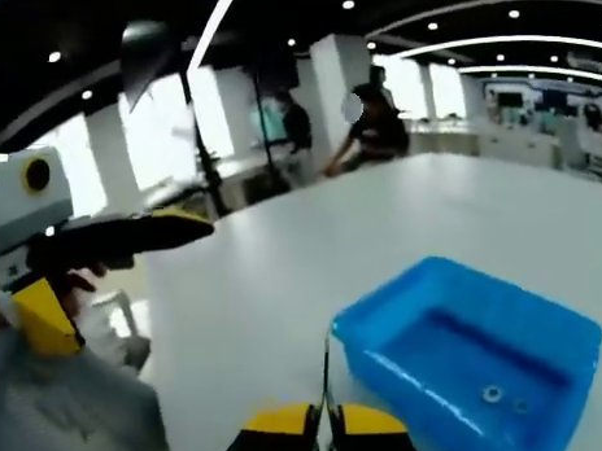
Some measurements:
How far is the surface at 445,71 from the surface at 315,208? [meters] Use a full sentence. The vector from the surface at 445,71 to the surface at 315,208 has a length of 6.20 meters.
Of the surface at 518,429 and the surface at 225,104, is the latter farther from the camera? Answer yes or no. Yes
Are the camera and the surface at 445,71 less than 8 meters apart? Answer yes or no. Yes
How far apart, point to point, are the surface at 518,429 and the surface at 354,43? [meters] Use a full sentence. The surface at 354,43 lies at a distance from the surface at 518,429 of about 4.34 meters.
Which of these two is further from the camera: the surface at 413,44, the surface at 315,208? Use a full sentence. For the surface at 413,44 versus the surface at 315,208, the deeper object is the surface at 413,44.
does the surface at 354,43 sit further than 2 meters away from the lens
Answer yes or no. Yes
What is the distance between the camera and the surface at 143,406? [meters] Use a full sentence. The distance between the lens and the surface at 143,406 is 0.18 meters.
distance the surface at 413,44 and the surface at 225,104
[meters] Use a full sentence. The estimated distance from the surface at 225,104 to the surface at 413,44 is 3.40 meters.
